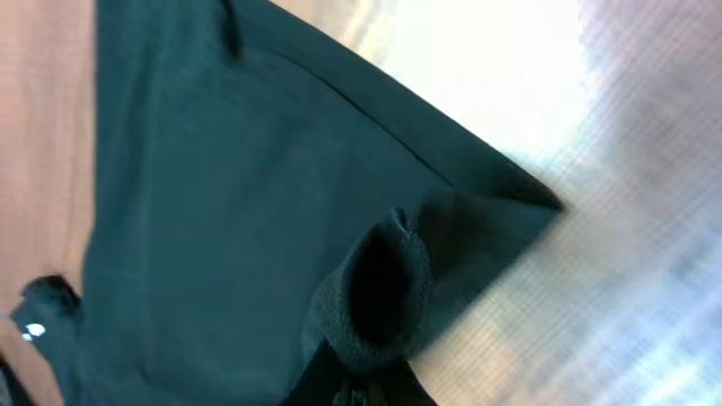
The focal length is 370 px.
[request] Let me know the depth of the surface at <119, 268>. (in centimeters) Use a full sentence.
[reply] Along the camera's viewing axis, the surface at <119, 268> is 33.3 centimeters out.
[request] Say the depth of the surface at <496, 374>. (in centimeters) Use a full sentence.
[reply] Looking through the camera, the surface at <496, 374> is about 17.7 centimeters away.
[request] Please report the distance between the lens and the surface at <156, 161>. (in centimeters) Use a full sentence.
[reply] Looking through the camera, the surface at <156, 161> is about 27.1 centimeters away.
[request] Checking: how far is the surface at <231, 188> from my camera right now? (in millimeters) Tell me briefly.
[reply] The depth of the surface at <231, 188> is 238 millimeters.
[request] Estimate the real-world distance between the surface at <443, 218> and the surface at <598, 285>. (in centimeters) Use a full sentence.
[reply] The actual distance between the surface at <443, 218> and the surface at <598, 285> is close to 6.7 centimeters.
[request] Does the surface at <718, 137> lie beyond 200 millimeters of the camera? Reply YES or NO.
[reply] NO
